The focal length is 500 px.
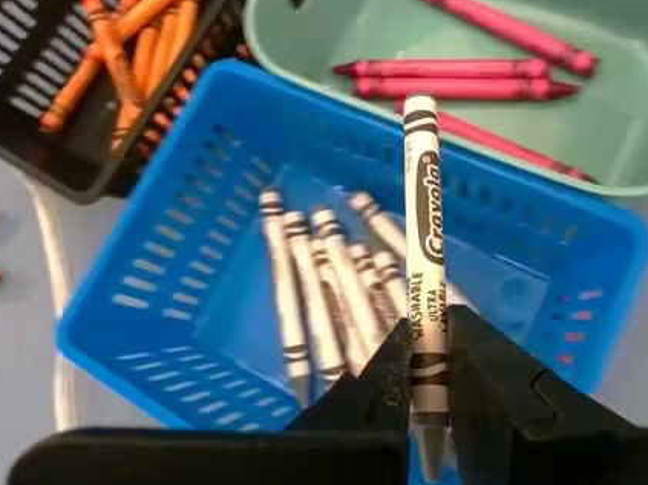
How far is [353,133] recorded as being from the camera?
0.542ft

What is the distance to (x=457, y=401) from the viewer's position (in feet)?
0.252

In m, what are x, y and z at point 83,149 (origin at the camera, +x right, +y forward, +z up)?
(-0.118, 0.253, 0.046)

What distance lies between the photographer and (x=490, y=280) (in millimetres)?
186

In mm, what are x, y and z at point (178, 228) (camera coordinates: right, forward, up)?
(-53, 187, 5)

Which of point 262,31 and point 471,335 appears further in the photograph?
point 262,31

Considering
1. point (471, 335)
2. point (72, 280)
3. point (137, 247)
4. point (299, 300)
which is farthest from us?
point (72, 280)

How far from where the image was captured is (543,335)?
0.162 metres

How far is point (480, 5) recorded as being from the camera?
0.672 ft

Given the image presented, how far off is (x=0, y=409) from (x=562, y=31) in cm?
29.6

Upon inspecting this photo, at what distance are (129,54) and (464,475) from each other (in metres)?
0.255

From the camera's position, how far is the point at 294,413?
18.5cm

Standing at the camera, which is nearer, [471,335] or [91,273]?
[471,335]

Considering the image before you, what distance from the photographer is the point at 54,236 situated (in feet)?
0.809

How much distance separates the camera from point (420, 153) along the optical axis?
116 mm

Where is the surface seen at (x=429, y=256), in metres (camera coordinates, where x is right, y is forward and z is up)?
(0.023, 0.106, -0.003)

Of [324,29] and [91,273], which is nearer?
[91,273]

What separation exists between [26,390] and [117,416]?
48 millimetres

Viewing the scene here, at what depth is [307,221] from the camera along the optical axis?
0.209 meters

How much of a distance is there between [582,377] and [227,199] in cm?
14.1

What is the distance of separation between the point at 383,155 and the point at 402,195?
0.081 ft

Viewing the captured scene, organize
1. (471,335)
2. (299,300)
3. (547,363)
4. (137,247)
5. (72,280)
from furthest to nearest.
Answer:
(72,280), (299,300), (137,247), (547,363), (471,335)
